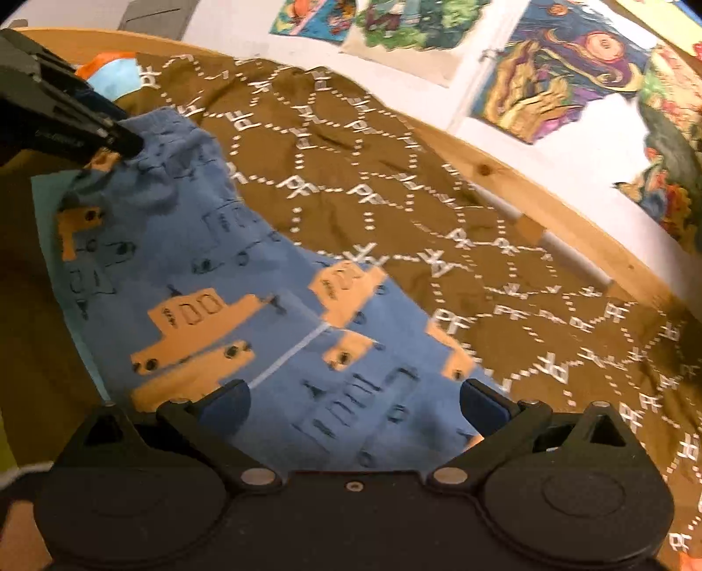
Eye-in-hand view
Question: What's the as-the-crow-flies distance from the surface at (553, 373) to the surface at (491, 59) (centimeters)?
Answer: ~55.0 cm

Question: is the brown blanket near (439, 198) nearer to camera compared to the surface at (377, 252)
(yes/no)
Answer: no

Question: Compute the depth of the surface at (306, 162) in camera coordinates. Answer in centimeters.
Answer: ~32.3 cm

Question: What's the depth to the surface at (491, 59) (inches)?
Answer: ~17.2 in

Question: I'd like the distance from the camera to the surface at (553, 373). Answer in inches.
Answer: ~9.2 in

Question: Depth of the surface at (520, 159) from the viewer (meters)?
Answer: ~0.483 m

